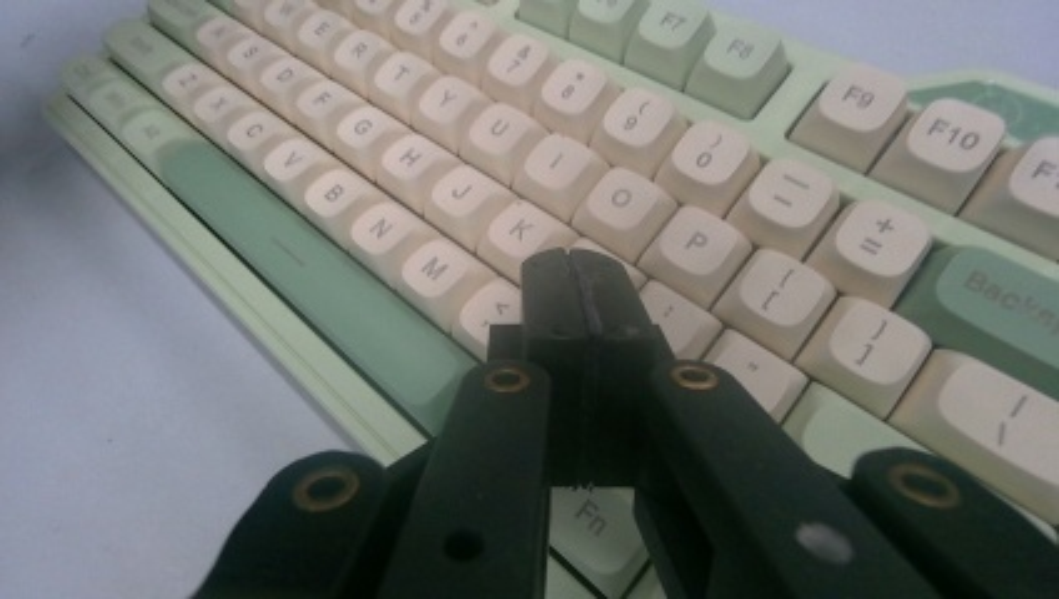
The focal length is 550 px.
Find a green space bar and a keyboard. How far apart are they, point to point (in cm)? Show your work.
Green space bar: at (293, 255), depth ≈ 13.2 cm
Keyboard: at (700, 238), depth ≈ 11.3 cm
Gap in the image plane ≈ 9.3 cm
Depth gap = 13.2 - 11.3 = 1.9 cm
Total distance = √(gap in the image plane² + depth gap²) = √(9.3² + 1.9²) = 9.5 cm
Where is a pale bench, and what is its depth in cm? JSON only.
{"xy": [113, 410], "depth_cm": 15.4}
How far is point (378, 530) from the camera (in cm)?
5.5
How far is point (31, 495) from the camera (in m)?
0.147
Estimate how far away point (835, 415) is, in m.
0.095
